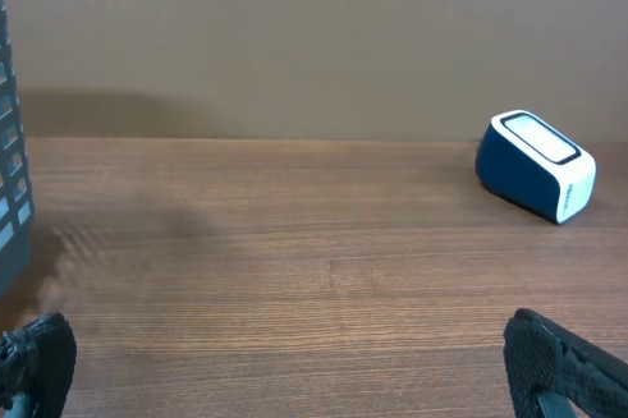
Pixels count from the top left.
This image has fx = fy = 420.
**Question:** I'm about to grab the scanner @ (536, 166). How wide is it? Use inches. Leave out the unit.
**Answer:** 5.2

